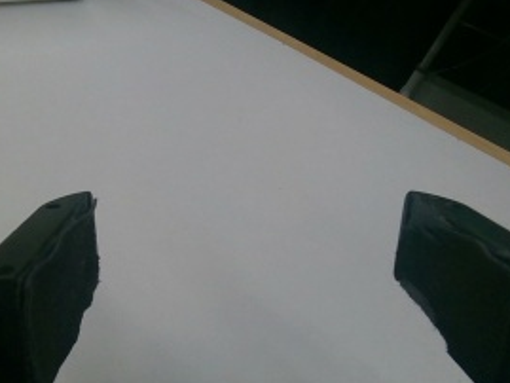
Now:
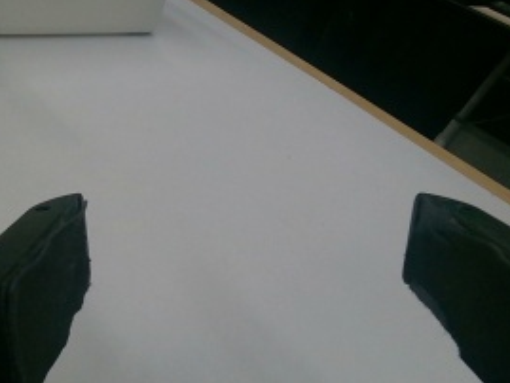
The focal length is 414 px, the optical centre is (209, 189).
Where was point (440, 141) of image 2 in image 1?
[405, 92]
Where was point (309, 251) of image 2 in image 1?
[269, 224]
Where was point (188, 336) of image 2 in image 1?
[128, 342]
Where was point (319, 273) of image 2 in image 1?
[280, 248]
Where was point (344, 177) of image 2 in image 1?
[303, 138]
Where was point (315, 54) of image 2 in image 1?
[273, 14]
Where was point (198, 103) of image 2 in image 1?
[137, 71]
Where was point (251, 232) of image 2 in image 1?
[201, 210]
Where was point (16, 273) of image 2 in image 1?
on the gripper
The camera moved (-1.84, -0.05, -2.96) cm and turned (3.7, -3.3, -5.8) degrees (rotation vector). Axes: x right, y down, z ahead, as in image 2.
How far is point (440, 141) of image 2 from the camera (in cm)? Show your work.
Same point in image 1: (405, 92)
Lens distortion: small
Corrected for the turn = (405, 92) rotated by (-3.7, 3.3, 5.8) degrees = (440, 139)
Shift in y = 139 - 141 = -2 px, too small to triangulate
Estimated depth ≈ 159.6 cm
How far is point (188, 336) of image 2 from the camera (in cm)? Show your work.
Same point in image 1: (128, 342)
Lens distortion: small
Corrected for the turn = (128, 342) rotated by (-3.7, 3.3, 5.8) degrees = (134, 363)
Shift in x = 134 - 188 = -54 px
Pixels from centre = 134 - 209 = -75 px
Depth = (focal length * move right - pixels from centre * move ahead) / shift = (414 * (-1.84) - (-75) * (-2.96)) / (-54) = (-761.76 - 222) / (-54) = -983.76 / (-54) = 18.2 cm
